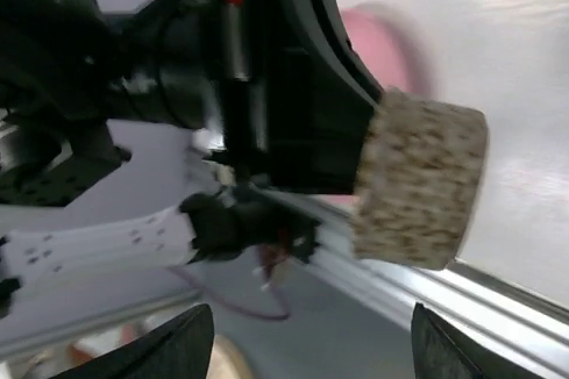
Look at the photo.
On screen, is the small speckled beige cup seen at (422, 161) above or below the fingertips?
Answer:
above
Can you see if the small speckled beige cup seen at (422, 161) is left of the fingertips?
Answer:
nope
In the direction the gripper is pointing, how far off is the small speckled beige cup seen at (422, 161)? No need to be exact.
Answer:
around 5 cm
